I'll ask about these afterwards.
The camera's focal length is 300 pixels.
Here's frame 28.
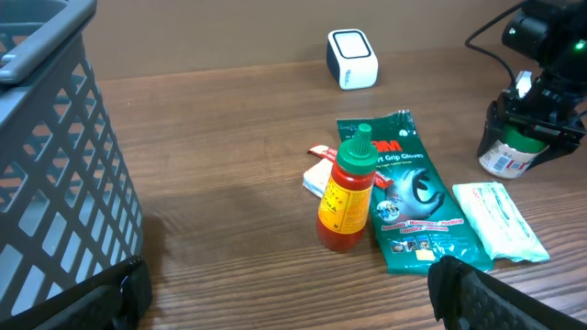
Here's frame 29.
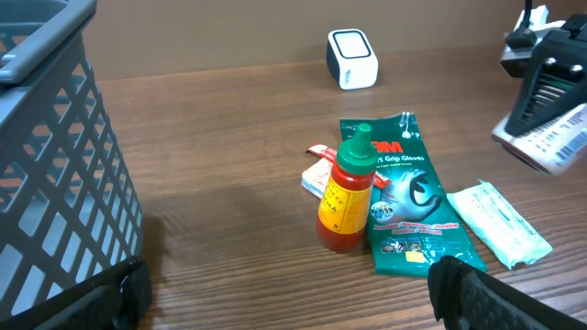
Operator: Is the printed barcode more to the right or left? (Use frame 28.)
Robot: right
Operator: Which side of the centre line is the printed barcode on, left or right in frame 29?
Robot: right
